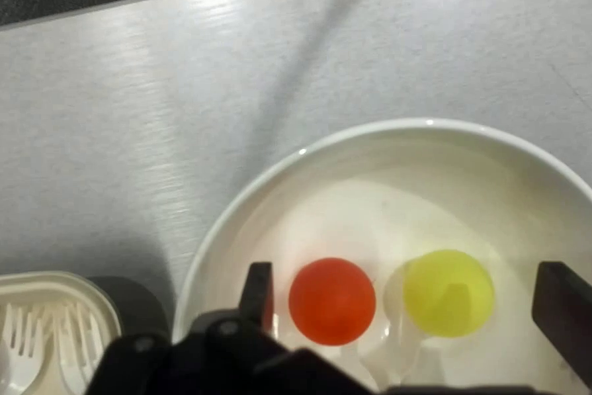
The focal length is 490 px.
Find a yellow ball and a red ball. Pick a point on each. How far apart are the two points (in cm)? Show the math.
Yellow ball: at (449, 293), depth ~ 21.3 cm
Red ball: at (331, 302), depth ~ 21.2 cm
Offset in the image plane ~ 5.2 cm
Depth offset = 21.3 - 21.2 = 0.1 cm
Total distance = sqrt(offset in the image plane**2 + depth offset**2) = sqrt(5.2**2 + 0.1**2) = 5.2 cm
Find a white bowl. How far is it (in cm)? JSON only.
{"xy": [431, 125], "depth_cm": 16.5}
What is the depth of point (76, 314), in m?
0.244
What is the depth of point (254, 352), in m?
0.105
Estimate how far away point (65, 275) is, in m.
0.202
